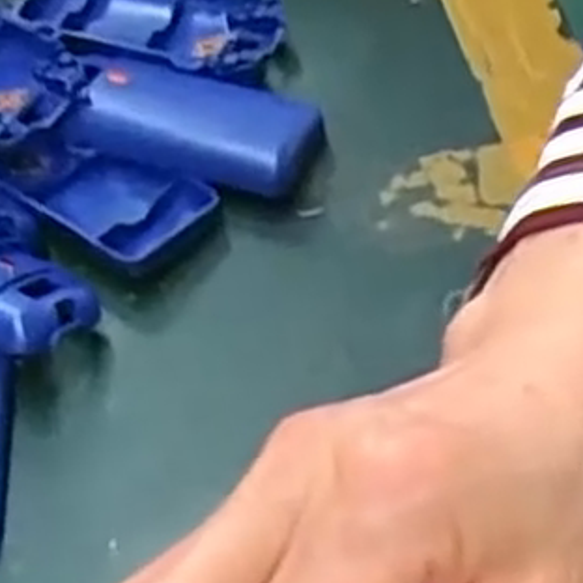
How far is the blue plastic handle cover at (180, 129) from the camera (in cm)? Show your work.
Edge pixels: (77, 97), (316, 159)
Real span ≈ 8.2 cm
Span in the image = √((316 - 77)² + (159 - 97)²) = 247 px
Focal length ≈ 1240 px
Distance = focal length · real span / span in the image = 1240 · 8.2 / 247 = 41.2 cm
